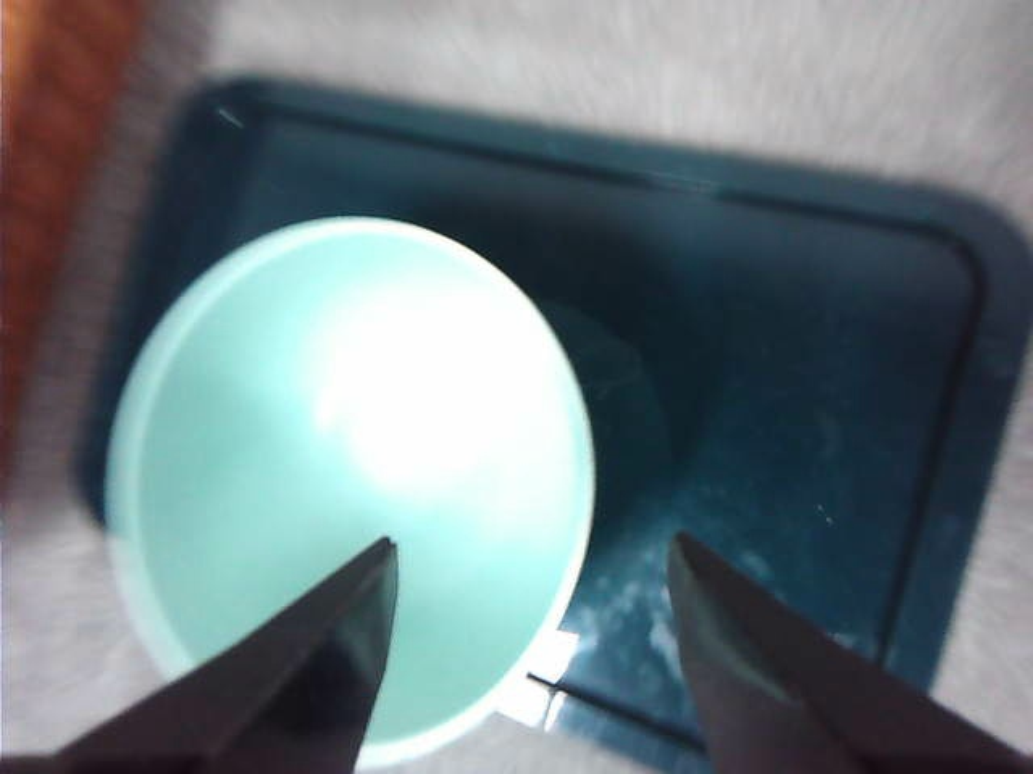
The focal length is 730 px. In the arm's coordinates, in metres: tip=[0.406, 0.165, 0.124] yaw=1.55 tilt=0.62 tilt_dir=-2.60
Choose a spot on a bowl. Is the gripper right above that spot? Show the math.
Bowl: at (347, 468)
Spot straight below the gripper: (588, 545)
Gap right in the picture ≈ -0.087 m
Gap up in the picture ≈ 0.017 m
Picture right, in the arm's axes = (cos(yaw), sin(yaw)) = (cos(1.55), sin(1.55)) = (0.021, 1.000)
Picture up, in the arm's axes = (-sin(yaw), cos(yaw)) = (-1.000, 0.021)
Move = gap right × picture right + gap up × picture up = -0.087 × (0.021, 1.000) + 0.017 × (-1.000, 0.021) = (-0.019, -0.087) m
Target = tip + move = (0.406, 0.165) + (-0.019, -0.087) = (0.387, 0.078) m
Distance to move = √((-0.019)² + (-0.087)²) = 0.089 m
Lined up (within 0.02 m)? 0.089 ≥ 0.02, so no
